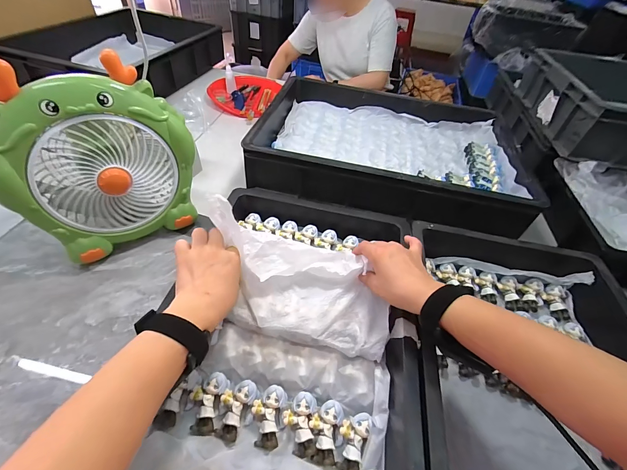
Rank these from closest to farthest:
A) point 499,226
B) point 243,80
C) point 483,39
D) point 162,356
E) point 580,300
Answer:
point 162,356, point 580,300, point 499,226, point 243,80, point 483,39

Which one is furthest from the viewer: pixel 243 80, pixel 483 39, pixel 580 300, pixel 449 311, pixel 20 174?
pixel 483 39

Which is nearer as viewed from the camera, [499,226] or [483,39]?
[499,226]

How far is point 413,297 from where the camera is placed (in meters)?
0.331

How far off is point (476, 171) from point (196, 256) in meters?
0.598

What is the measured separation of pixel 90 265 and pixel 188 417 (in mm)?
310

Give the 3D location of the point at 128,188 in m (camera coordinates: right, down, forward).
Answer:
(-0.279, -0.070, 0.444)

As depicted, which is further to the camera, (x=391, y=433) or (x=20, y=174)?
(x=20, y=174)

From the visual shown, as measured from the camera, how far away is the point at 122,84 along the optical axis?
0.392 meters

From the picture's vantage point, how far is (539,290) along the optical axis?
0.476m

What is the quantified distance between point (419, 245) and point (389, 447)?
0.794 ft

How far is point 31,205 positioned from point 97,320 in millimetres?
177

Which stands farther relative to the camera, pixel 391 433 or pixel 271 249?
pixel 271 249

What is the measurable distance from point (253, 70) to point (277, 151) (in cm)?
137.9

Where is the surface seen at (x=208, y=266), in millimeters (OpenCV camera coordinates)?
(-121, 36, 340)

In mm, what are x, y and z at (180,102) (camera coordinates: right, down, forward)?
(-369, -369, 821)

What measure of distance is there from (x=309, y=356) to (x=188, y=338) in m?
0.172

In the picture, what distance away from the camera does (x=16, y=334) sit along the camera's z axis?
405 millimetres

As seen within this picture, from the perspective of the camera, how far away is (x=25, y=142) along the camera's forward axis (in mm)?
351

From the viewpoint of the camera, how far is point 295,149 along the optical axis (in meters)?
0.686

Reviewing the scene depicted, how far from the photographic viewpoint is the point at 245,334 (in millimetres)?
398

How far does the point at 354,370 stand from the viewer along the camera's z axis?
382 mm

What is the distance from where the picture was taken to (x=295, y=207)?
1.746 ft
